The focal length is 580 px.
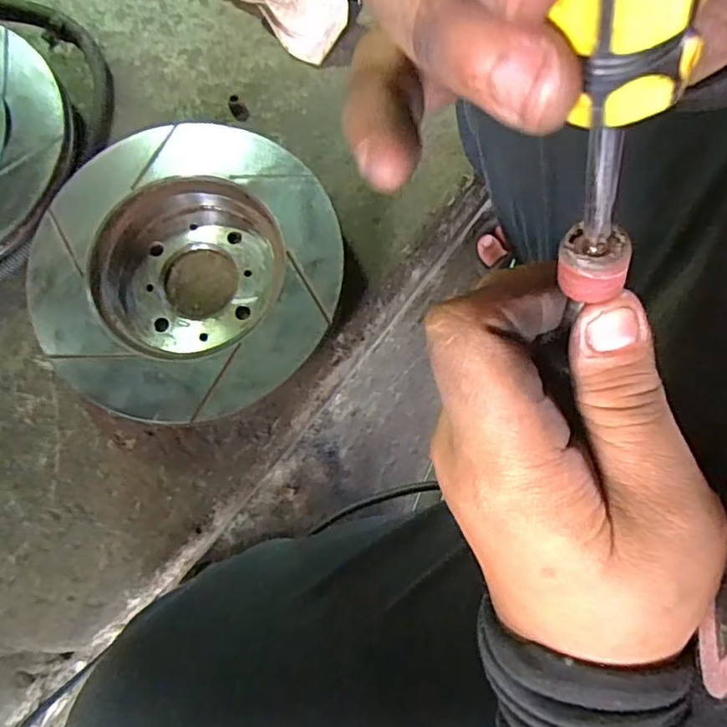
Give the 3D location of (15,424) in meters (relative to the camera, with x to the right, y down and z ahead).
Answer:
(-0.292, 0.052, 0.489)

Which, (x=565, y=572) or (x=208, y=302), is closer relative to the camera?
(x=565, y=572)

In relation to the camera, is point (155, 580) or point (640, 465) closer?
point (640, 465)

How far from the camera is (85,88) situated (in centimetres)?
56.1

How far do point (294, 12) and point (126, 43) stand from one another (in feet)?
0.56

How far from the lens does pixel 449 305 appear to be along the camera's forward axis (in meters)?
0.13

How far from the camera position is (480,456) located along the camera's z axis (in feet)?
0.44

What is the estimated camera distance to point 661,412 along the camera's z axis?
134mm

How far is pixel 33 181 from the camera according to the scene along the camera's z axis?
496 mm

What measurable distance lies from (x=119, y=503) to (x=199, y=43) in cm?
44.3

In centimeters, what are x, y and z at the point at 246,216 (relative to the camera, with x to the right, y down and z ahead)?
(-10.3, -13.0, 51.7)

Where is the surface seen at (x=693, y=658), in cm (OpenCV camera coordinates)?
(8.7, 7.8, 15.3)

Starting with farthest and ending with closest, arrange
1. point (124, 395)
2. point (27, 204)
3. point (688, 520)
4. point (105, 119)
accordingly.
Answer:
1. point (105, 119)
2. point (27, 204)
3. point (124, 395)
4. point (688, 520)

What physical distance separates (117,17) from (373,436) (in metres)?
0.53

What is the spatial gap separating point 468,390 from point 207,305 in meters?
0.41

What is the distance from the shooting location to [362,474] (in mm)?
701

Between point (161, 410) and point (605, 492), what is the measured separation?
376mm

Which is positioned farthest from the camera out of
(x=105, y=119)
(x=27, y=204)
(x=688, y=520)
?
(x=105, y=119)

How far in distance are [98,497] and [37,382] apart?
11.5cm

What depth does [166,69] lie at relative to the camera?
0.57m

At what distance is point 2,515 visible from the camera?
46.9 centimetres

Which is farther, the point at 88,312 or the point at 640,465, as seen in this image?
the point at 88,312

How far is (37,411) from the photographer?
491 mm
